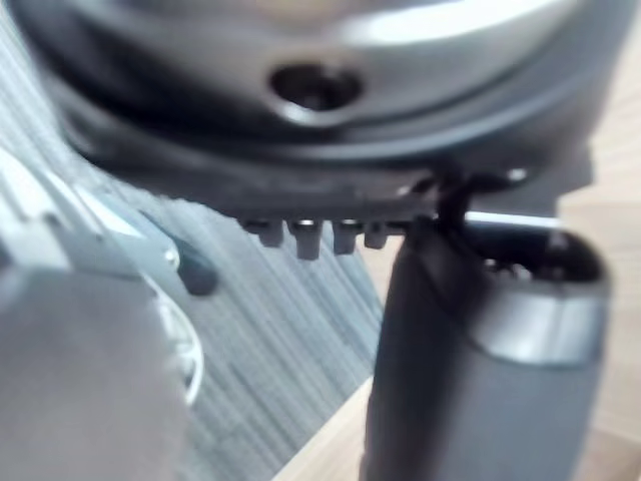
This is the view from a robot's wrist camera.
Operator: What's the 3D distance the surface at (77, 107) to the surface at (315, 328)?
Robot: 57.9 cm
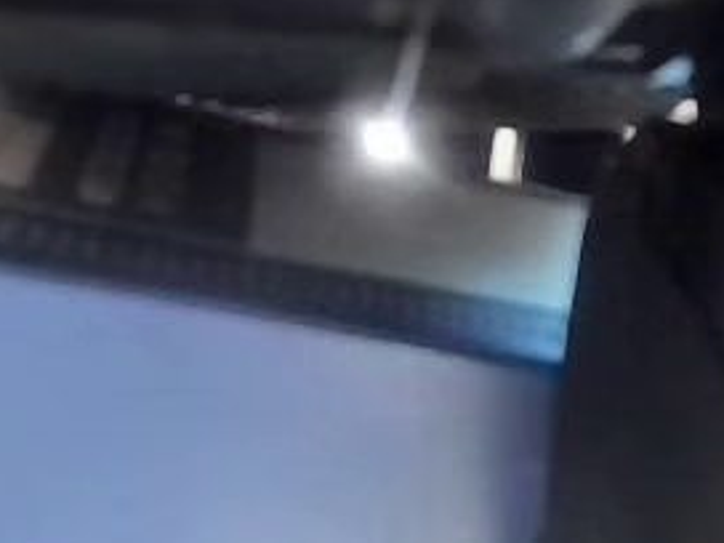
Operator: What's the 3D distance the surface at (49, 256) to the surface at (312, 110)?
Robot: 2.7 cm
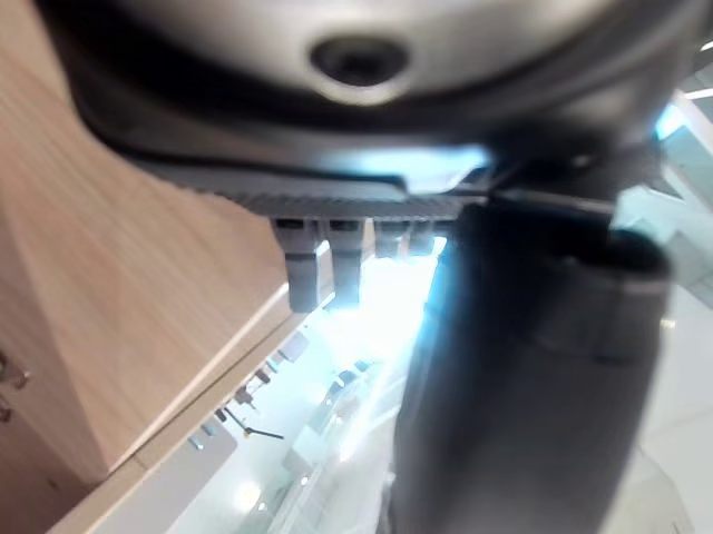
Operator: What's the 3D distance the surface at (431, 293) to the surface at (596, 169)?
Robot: 3.3 cm
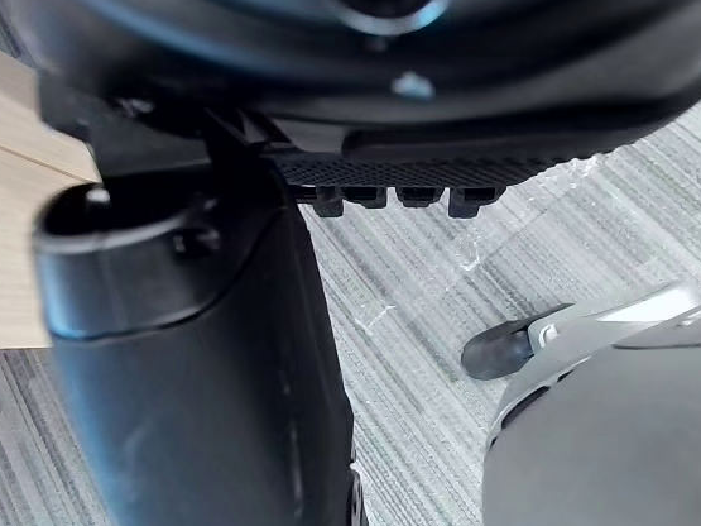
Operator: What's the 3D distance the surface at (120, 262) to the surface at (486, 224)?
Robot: 59.9 cm
